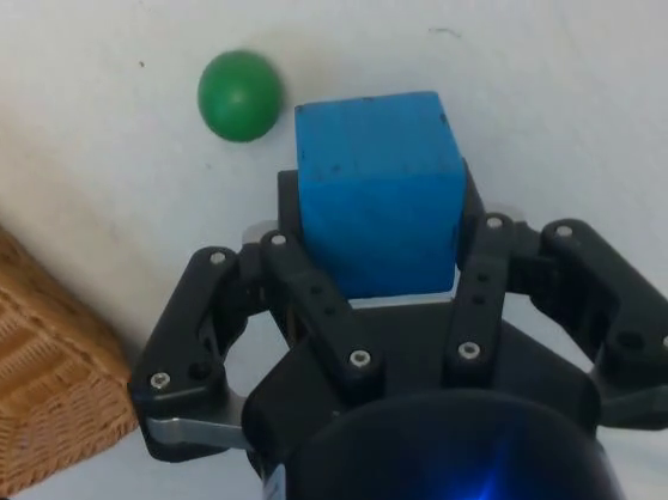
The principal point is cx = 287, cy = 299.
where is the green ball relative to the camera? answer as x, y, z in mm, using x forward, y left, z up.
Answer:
[347, 22, 101]
